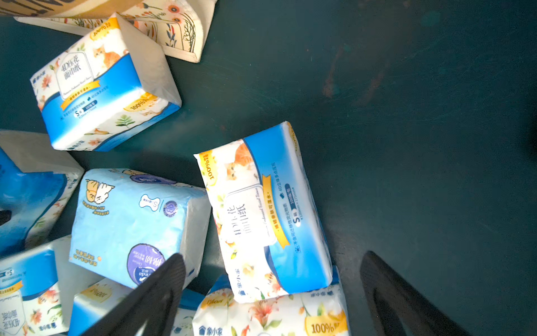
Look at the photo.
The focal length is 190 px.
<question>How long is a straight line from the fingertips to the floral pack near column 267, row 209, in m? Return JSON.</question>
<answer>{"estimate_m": 0.060}</answer>
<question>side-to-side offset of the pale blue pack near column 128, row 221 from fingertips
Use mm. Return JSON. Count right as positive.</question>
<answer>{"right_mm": -146}</answer>
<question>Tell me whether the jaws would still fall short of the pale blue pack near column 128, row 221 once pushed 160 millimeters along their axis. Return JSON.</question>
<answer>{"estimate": false}</answer>
